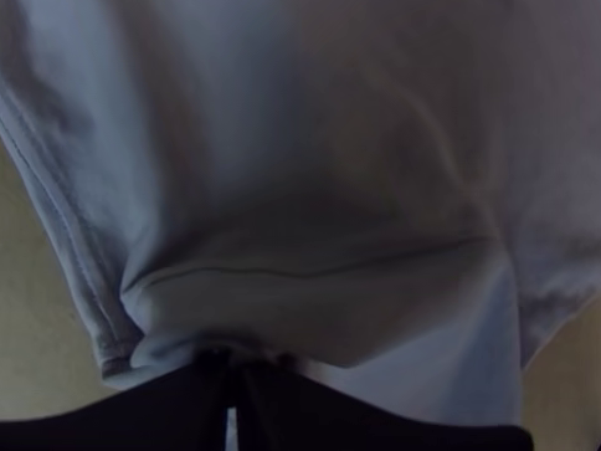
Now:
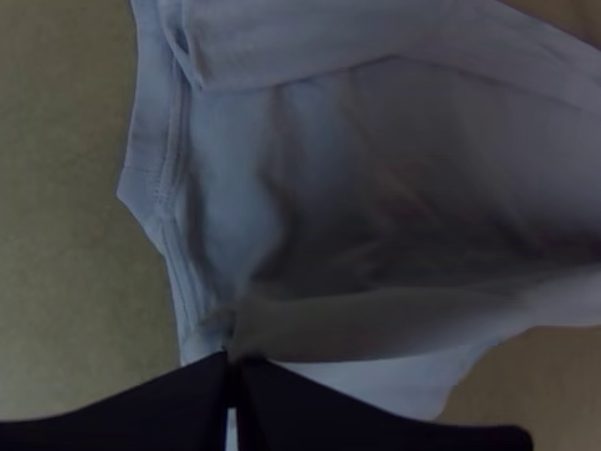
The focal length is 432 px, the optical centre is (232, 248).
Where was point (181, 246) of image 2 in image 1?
[4, 79]
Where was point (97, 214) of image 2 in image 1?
out of view
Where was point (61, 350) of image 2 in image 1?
out of view
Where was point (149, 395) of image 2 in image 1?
on the gripper
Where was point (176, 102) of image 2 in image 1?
out of view
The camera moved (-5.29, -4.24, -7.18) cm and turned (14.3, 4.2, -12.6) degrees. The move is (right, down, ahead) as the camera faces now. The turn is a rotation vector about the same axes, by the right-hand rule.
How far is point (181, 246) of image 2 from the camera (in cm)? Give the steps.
Match in image 1: (4, 79)
Lens distortion: too large to triangulate
Depth ≈ 20.4 cm
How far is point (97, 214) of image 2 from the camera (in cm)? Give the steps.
Match in image 1: out of view, so can't triangulate
Depth ≈ 20.6 cm
